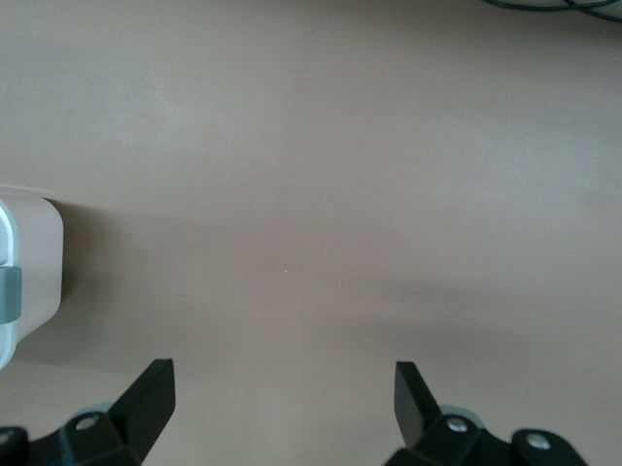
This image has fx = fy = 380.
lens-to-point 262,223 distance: 22.4 inches.
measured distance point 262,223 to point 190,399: 12.2 inches.
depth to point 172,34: 20.6 inches.
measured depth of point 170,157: 21.6 inches.
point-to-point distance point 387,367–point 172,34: 23.5 inches.
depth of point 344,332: 23.5 inches.
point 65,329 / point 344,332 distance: 17.1 inches.
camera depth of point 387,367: 24.0 inches.
